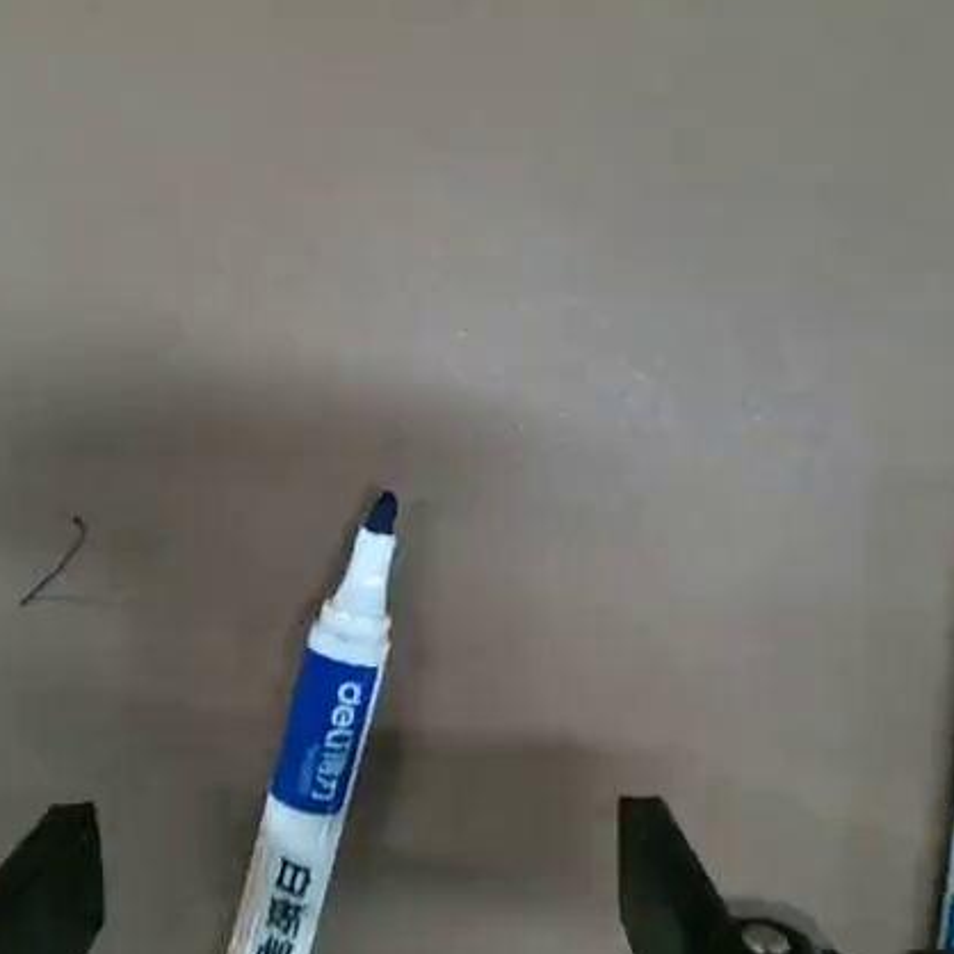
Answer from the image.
Compute the x-y correction (end-effector frame, no approach) needed to point the gripper at the marker at column 338, row 681. [metres] Reply in plain English. -> Go 0.005m left and 0.022m up.
